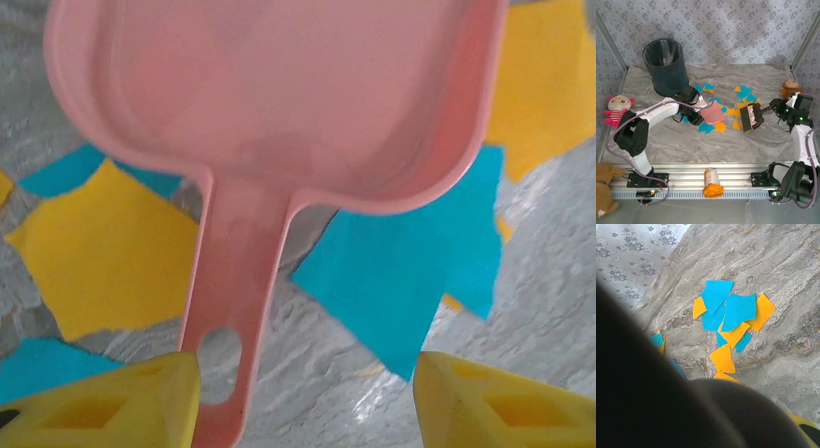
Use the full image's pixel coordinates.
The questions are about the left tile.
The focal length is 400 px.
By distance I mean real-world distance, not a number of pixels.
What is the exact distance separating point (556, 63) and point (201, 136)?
141 millimetres

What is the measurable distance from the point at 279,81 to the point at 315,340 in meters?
0.101

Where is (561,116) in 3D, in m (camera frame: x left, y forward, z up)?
(-0.105, 0.155, 0.043)

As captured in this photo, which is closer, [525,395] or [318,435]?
[525,395]

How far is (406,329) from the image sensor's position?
159 mm

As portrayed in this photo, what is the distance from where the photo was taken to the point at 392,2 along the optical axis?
0.148 m

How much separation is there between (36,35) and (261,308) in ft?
0.417

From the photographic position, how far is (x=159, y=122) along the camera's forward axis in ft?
0.481

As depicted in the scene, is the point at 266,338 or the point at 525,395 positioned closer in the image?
the point at 525,395

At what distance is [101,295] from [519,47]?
18.8cm

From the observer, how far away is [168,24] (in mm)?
144

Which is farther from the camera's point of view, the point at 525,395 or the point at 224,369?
the point at 224,369

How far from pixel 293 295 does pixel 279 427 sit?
0.055m

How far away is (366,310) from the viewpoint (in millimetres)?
157

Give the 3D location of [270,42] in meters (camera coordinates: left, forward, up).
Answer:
(0.010, 0.146, 0.067)

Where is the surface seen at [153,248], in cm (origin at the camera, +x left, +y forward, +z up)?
(5.5, 15.0, -1.0)

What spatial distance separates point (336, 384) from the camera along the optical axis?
0.521 ft

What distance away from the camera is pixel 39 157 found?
0.145 meters

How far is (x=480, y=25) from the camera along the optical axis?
142 mm

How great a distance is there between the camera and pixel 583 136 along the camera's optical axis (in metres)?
0.157

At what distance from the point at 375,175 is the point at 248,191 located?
5.7 centimetres
